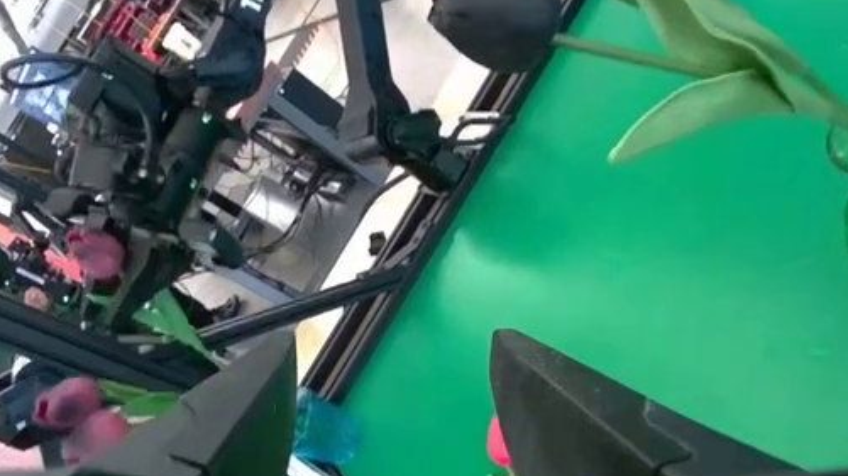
To centre the green leaf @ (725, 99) by extending the frame, which side should I extend, left or right?
right
If the green leaf is the target, which direction of camera turn would correct the aim, left or right?
right
